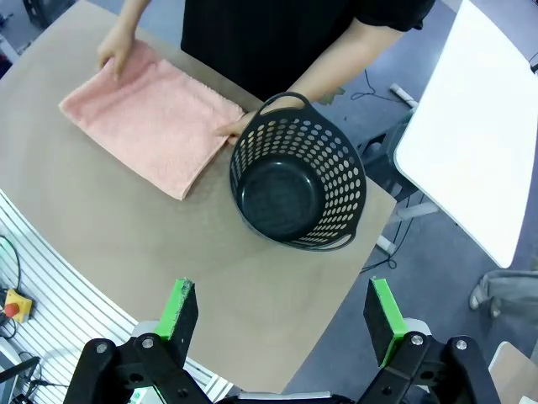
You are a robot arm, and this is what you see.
Q: Would a 10 cm slot accommodate the basket near <298, 180> widthwise? Yes or no?
A: no
Q: Estimate, in the real 3D scene, the distance from the basket near <298, 180> to the forearm near <128, 18>. Give it in cm.
A: 55 cm
